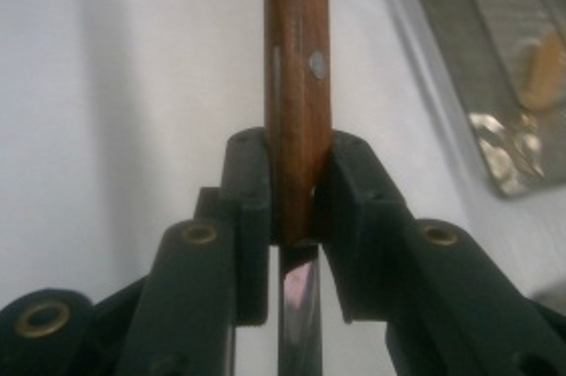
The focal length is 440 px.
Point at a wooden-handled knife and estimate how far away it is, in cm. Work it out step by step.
Position in the image: (297, 65)
Opposite edges: (268, 135), (330, 133)
Size in pixels = √((330 - 268)² + (135 - 133)²) = 62 px
True size ≈ 1.3 cm
Distance from the camera = focal length · true size / size in pixels = 440 · 1.3 / 62 = 9.2 cm
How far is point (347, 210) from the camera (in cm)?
7.8
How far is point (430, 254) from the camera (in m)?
0.064
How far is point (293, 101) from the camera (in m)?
0.090
